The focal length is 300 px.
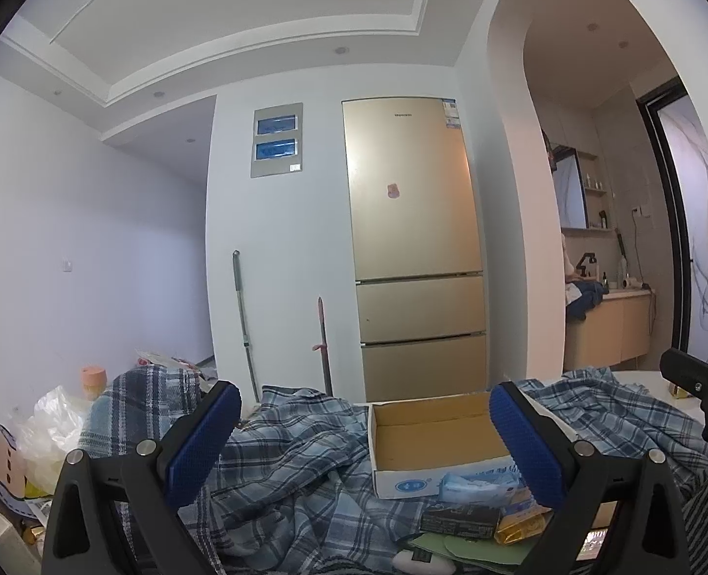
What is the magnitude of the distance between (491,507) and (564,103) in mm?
2678

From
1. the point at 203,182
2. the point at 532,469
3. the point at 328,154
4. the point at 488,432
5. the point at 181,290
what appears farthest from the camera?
the point at 203,182

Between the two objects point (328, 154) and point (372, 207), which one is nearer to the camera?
point (372, 207)

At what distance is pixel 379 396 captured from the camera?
3.897 feet

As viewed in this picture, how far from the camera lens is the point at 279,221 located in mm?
1716

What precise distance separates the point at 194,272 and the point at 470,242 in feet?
11.224

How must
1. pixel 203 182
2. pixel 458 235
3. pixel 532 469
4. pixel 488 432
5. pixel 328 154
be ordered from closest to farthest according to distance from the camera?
pixel 532 469 < pixel 488 432 < pixel 458 235 < pixel 328 154 < pixel 203 182

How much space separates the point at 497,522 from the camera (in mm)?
160

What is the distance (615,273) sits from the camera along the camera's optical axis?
5.232ft

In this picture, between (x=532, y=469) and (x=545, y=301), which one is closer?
(x=532, y=469)

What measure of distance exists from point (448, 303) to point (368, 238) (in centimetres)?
41.3

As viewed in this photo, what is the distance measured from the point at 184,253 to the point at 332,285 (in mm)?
2553

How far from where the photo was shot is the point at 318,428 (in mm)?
396

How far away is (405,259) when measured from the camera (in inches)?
46.26

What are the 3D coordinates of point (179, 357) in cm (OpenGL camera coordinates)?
(-203.2, -79.0, -300.3)

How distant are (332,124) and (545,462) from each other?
197.0 cm

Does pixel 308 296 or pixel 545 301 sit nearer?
pixel 545 301

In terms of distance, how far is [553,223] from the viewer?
1.218 meters

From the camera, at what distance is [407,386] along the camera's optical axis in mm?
1180

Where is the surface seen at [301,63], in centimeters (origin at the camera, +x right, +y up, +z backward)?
(-37.9, 155.5, -163.6)

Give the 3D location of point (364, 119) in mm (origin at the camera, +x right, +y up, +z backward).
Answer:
(38, 736, -1171)

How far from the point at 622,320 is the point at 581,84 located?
5.608ft

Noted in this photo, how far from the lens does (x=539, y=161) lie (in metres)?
1.214
